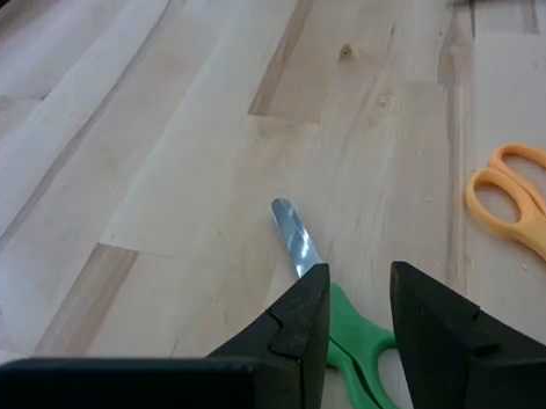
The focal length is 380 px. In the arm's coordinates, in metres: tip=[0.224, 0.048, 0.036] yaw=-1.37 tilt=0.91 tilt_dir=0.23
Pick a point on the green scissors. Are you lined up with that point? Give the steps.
Green scissors: pixel (359, 342)
Where the gripper would land if it went straight down: (355, 325)
Offset right in the image ~ 0.001 m
Offset up in the image ~ -0.007 m
Image right, in the arm's axes = (cos(yaw), sin(yaw)) = (cos(-1.37), sin(-1.37)) = (0.199, -0.980)
Image up, in the arm's axes = (-sin(yaw), cos(yaw)) = (0.980, 0.199)
Move = offset right * image right + offset up * image up = 0.001 * (0.199, -0.980) + (-0.007) * (0.980, 0.199) = (-0.007, -0.002) m
New position = tip + move = (0.224, 0.048) + (-0.007, -0.002) = (0.217, 0.046) m
Length of the move = sqrt((-0.007)**2 + (-0.002)**2) = 0.007 m
Lined up (within 0.02 m)? 0.007 < 0.02, so yes
